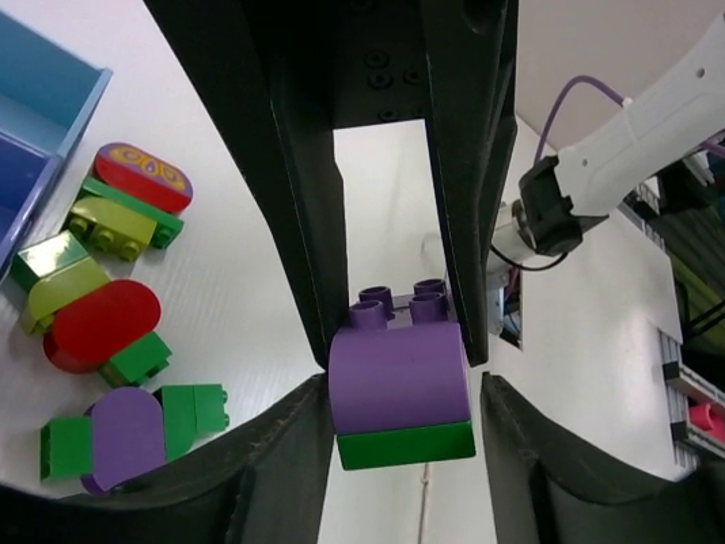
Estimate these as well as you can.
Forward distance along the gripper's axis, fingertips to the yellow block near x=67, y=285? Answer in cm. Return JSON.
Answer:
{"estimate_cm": 13.4}
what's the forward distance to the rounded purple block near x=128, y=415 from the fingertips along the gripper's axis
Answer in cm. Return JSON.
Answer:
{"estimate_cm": 7.6}
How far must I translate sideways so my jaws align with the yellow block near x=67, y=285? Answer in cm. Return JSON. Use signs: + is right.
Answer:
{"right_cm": -20.4}
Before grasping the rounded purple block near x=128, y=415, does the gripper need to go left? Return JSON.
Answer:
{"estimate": true}
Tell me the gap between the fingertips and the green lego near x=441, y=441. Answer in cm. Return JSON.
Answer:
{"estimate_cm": 3.0}
